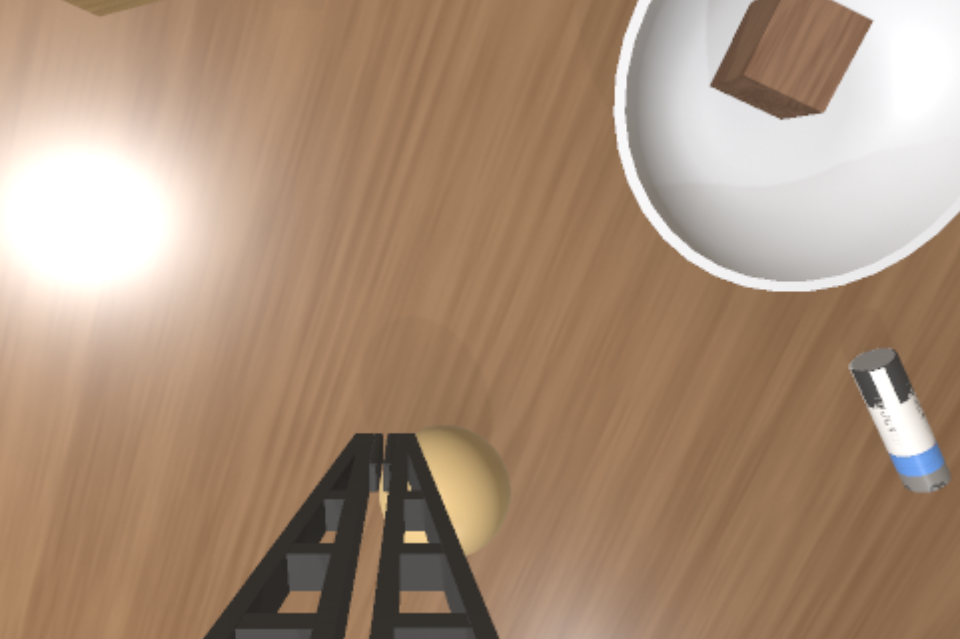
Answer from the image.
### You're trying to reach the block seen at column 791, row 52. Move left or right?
right

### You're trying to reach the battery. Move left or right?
right

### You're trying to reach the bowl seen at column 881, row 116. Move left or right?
right

